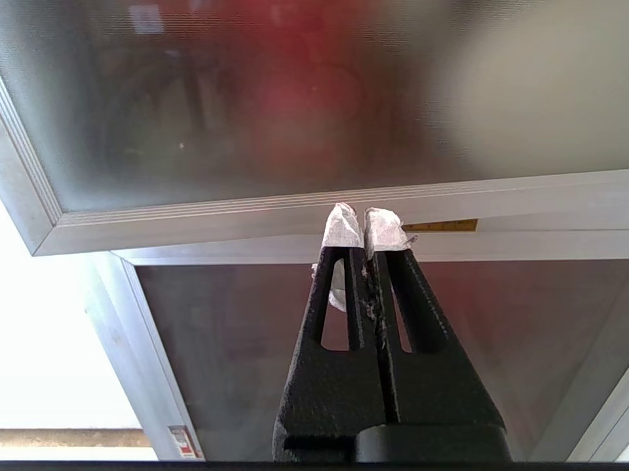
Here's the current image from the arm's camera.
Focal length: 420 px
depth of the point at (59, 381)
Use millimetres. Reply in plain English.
From the lens, the point at (59, 381) is about 895 mm away.
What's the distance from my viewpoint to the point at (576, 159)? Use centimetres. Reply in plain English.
The estimated depth of the point at (576, 159) from the camera is 34.2 cm.
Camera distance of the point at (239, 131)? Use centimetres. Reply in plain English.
The camera is separated from the point at (239, 131) by 33.8 cm.
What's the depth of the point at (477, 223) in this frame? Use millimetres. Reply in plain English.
The range from the camera to the point at (477, 223) is 364 mm.
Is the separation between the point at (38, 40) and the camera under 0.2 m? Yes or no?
No
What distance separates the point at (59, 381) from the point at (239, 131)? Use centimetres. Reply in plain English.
The actual distance between the point at (59, 381) and the point at (239, 131) is close to 83.4 cm.
